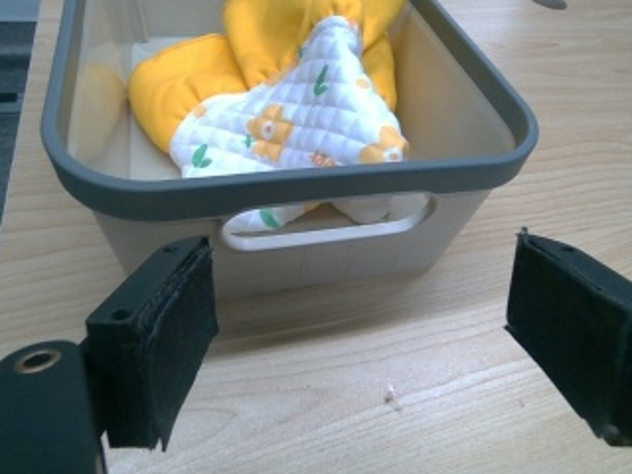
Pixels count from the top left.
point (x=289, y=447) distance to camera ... 17.6 cm
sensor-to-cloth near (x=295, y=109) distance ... 22.0 cm
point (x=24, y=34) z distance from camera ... 130.1 cm
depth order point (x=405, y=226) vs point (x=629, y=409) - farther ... Point (x=405, y=226)
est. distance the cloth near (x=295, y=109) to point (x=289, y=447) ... 15.8 cm
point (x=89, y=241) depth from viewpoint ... 22.4 cm
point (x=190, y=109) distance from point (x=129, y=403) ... 20.2 cm
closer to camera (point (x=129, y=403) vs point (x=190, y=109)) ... Point (x=129, y=403)
